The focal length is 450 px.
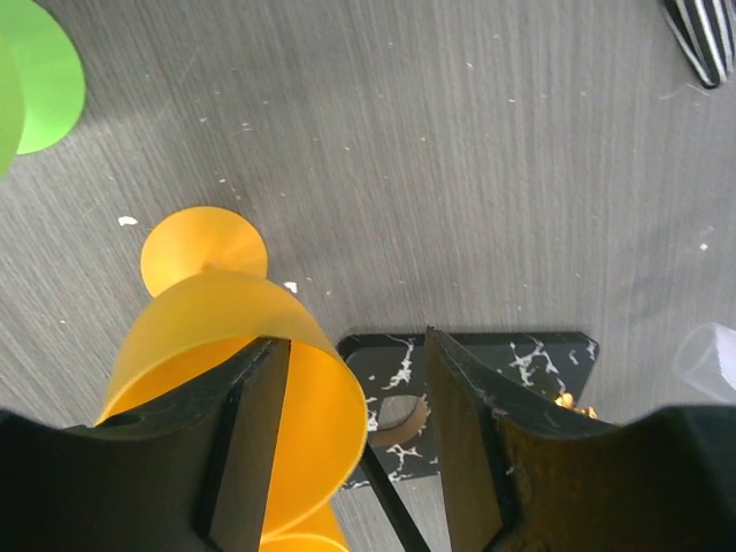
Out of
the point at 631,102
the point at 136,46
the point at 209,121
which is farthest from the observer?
the point at 631,102

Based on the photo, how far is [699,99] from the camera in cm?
36.9

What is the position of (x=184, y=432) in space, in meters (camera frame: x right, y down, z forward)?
(-0.025, 0.021, 0.062)

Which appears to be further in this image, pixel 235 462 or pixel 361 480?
pixel 361 480

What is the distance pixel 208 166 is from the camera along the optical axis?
0.26m

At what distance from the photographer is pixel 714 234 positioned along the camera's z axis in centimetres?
45.0

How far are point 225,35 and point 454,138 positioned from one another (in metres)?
0.15

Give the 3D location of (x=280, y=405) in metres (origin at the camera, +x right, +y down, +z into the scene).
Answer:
(-0.023, 0.035, 0.128)

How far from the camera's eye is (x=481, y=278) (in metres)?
0.36

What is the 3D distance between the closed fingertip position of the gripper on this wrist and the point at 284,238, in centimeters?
15.7

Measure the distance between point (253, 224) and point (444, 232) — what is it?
0.14m

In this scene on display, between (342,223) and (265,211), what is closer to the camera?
(265,211)

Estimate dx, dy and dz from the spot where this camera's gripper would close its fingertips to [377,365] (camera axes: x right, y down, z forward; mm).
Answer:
(14, 45, 189)

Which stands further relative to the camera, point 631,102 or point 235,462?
point 631,102

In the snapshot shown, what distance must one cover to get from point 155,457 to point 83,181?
0.772 feet

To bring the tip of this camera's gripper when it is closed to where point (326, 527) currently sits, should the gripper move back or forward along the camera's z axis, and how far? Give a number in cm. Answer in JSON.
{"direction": "forward", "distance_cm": 2.9}

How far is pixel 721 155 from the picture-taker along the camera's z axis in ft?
1.33

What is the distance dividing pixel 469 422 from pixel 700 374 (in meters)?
0.36

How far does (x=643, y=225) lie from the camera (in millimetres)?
407

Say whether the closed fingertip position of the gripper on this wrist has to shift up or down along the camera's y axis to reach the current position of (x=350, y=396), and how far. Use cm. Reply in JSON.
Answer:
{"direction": "down", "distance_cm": 2.2}

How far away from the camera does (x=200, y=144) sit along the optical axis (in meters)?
0.25

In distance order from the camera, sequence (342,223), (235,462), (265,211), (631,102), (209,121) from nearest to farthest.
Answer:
(235,462) < (209,121) < (265,211) < (342,223) < (631,102)

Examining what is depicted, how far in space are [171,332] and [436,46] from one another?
9.31 inches

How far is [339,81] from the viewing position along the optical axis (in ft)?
0.87

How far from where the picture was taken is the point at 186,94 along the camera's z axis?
0.786ft

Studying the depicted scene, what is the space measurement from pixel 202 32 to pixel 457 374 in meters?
0.22

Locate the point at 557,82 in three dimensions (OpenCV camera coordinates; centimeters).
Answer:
(13.8, -14.0, 31.6)
